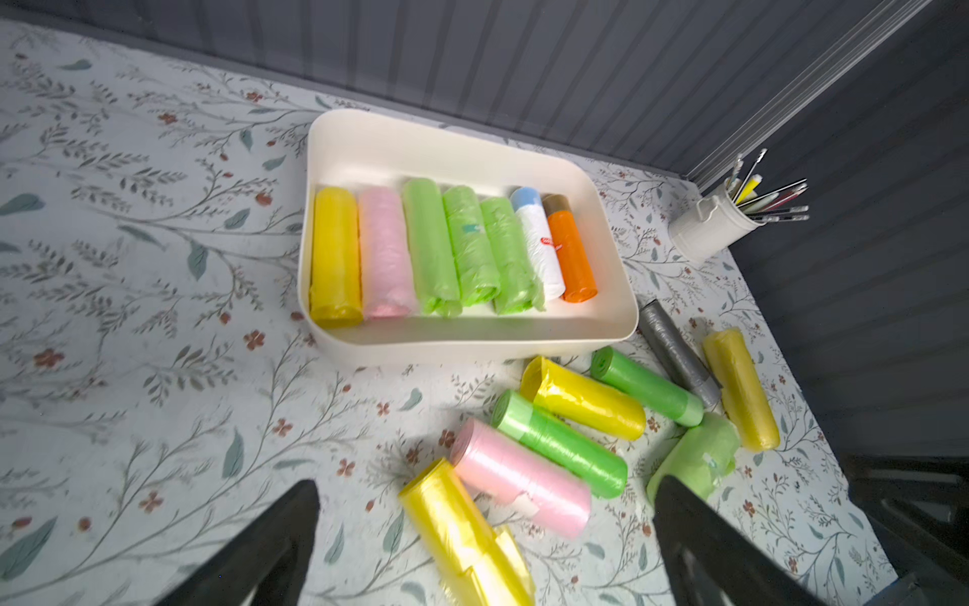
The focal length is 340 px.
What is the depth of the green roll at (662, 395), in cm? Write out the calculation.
Actual size ≈ 15.3 cm
Edge pixels: (593, 357), (702, 418)
Size in the image = sqrt((702 - 593)^2 + (418 - 357)^2) = 125 px
Distance from the camera = focal length * actual size / size in the image = 340 * 15.3 / 125 = 41.6 cm
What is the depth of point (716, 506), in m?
0.422
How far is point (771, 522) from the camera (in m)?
0.445
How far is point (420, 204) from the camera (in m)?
0.377
